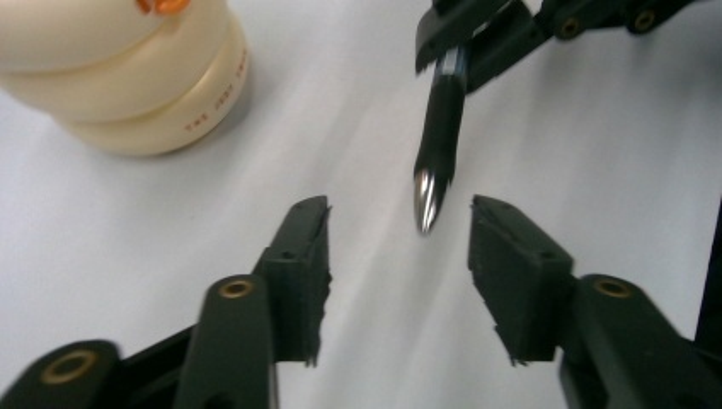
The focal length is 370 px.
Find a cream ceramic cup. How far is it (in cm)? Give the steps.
Position in the image: (126, 86)
Endpoints: (36, 107), (225, 35)
Span in the image = √((225 − 36)² + (107 − 35)²) = 202 px
Physical span ≈ 8.0 cm
Depth = focal length × physical span / span in the image = 370 × 8.0 / 202 = 14.7 cm
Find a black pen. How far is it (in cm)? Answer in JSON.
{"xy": [452, 84], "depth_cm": 13.2}
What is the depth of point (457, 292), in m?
0.17
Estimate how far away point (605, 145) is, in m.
0.19
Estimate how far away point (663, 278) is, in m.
0.17
